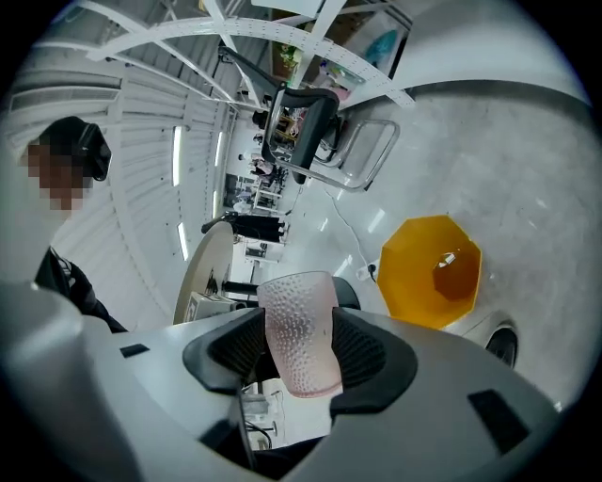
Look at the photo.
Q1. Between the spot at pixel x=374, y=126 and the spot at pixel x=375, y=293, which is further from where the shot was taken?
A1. spot at pixel x=374, y=126

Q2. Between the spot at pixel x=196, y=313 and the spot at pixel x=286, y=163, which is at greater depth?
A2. spot at pixel x=286, y=163

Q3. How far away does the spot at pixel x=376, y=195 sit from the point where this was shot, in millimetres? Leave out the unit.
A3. 693

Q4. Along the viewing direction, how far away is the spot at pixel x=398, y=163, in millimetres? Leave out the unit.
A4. 589

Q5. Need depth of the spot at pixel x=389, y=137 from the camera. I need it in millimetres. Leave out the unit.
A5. 648

